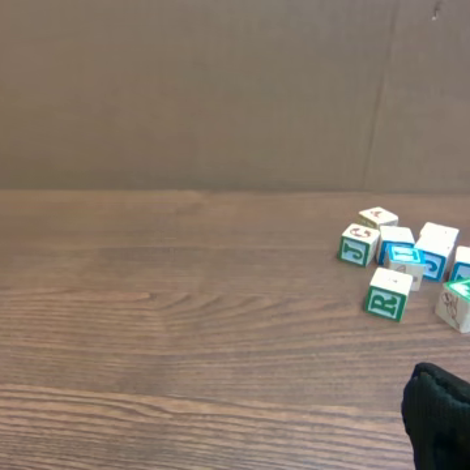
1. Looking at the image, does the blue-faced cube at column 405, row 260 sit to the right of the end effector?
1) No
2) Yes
2)
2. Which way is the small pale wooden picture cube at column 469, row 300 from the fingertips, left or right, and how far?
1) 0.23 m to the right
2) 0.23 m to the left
1)
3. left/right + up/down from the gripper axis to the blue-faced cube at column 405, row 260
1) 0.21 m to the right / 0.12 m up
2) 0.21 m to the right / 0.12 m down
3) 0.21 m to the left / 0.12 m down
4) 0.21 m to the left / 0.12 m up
2)
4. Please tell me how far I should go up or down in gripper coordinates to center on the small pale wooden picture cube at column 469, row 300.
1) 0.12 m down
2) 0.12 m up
1)
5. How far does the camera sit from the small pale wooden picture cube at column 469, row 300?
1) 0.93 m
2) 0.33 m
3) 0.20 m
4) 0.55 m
2)
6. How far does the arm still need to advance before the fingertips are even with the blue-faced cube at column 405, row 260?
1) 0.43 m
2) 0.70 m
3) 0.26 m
3)
